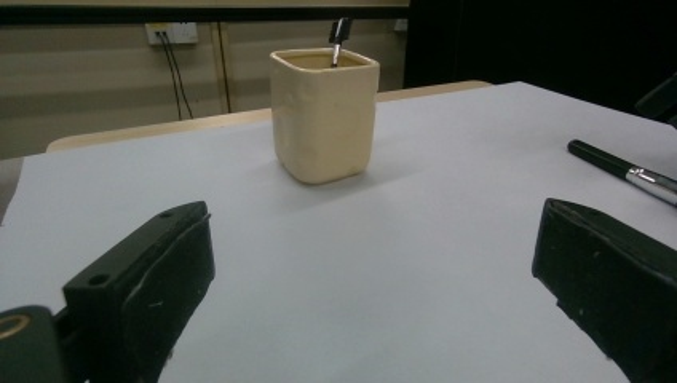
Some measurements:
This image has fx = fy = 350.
Give an estimate of the overall length of the cream square cup. Give it in millimeters. Return JSON.
Answer: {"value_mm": 136}
The cream square cup — how wide is it in reality (millimeters)? Return JSON.
Answer: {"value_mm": 93}
